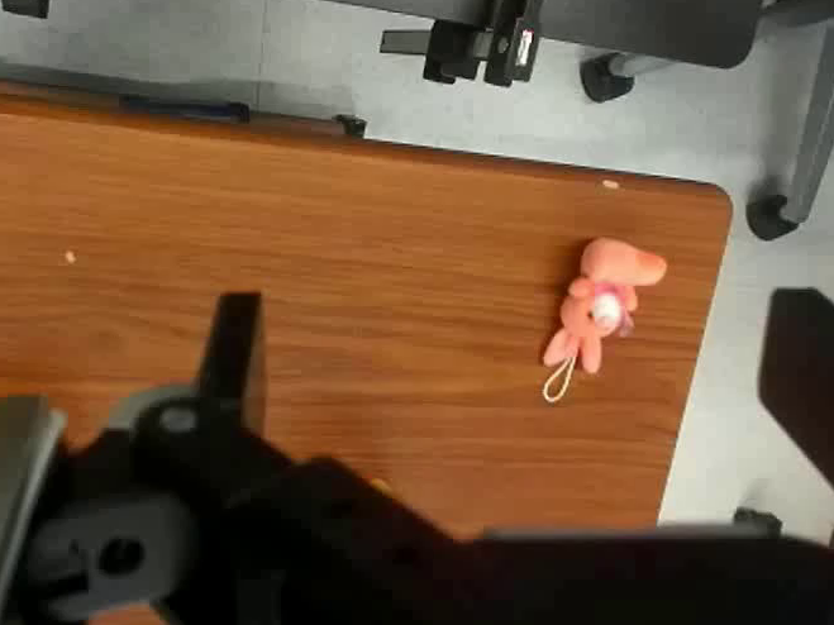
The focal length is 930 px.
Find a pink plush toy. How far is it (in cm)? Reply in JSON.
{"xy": [619, 267], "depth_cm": 56.5}
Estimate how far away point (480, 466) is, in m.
0.598
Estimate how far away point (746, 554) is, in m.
0.094
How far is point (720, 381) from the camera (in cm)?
151.3
